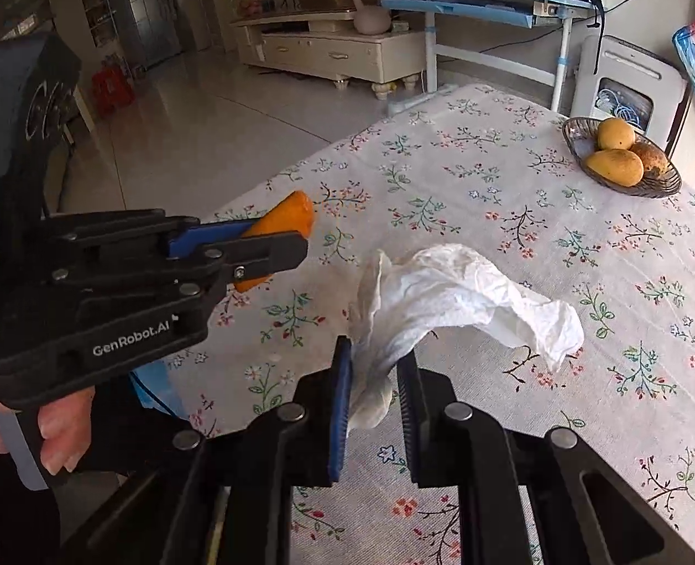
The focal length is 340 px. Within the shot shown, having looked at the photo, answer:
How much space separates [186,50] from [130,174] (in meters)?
3.501

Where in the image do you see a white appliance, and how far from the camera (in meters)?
(628, 83), 0.607 meters

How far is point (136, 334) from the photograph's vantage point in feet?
0.260

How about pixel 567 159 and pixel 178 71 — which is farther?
pixel 178 71

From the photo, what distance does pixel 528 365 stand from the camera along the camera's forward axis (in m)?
0.166

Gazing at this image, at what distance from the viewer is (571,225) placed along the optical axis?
0.225 meters

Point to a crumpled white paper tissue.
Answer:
(452, 302)

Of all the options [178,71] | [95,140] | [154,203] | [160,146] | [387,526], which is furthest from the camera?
[178,71]

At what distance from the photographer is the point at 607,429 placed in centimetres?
13.1

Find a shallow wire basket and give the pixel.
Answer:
[662,184]

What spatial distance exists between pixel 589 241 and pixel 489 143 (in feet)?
0.504

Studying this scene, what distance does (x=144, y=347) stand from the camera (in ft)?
0.264

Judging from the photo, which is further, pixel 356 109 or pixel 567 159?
pixel 356 109

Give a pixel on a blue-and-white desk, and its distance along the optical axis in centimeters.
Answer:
(485, 1), 67.5 centimeters

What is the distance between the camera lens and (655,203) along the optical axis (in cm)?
22.4

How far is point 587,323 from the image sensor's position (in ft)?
0.570

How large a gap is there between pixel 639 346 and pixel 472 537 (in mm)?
198

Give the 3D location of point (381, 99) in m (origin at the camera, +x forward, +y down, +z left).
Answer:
(1.378, -0.828, -0.142)

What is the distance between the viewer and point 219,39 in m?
2.975

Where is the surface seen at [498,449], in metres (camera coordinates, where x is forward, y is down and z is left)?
(0.060, 0.036, -0.031)

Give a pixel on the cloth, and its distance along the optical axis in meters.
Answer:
[623, 315], 0.170 meters

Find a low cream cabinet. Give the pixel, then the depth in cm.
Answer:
[330, 52], 137.2 cm

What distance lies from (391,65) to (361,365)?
147.6 centimetres
